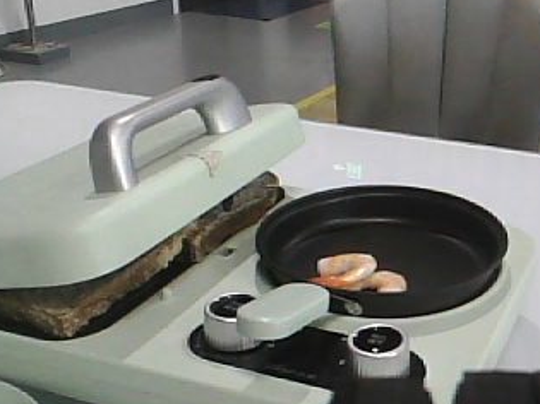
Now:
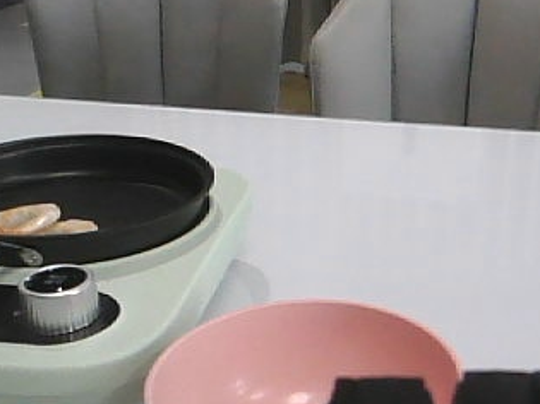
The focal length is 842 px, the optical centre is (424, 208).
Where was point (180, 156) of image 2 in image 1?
[478, 216]
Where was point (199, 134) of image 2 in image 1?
[487, 176]
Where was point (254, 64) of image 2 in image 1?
[527, 86]
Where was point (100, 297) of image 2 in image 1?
[410, 356]
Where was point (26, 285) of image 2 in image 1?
[353, 341]
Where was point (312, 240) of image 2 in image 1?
out of view
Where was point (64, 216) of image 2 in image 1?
[379, 267]
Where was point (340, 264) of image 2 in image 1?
out of view
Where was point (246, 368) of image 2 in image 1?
out of view
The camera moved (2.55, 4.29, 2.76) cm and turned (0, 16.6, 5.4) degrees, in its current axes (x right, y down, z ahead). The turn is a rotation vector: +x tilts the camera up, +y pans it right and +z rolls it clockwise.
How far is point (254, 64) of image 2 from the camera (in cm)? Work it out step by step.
Same point in image 1: (527, 86)
Lens distortion: small
Corrected for the turn = (527, 86) rotated by (0, -16.6, -5.4) degrees = (269, 87)
Parallax in y = 87 − 64 = 23 px
Pixels from centre = 87 − 208 = -121 px
Depth = (focal length × move down − pixels from centre × move ahead) / parallax = (842 × 4.29 − (-121) × 2.76) / 23 = (3612.18 − (-333.96)) / 23 = 3946.14 / 23 = 171.6 cm
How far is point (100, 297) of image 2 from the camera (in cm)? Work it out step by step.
Same point in image 1: (410, 356)
Lens distortion: small
Corrected for the turn = (410, 356) rotated by (0, -16.6, -5.4) degrees = (173, 375)
Parallax in y = 375 − 297 = 78 px
Pixels from centre = 375 − 208 = 167 px
Depth = (focal length × move down − pixels from centre × move ahead) / parallax = (842 × 4.29 − 167 × 2.76) / 78 = (3612.18 − 460.92) / 78 = 3151.26 / 78 = 40.4 cm
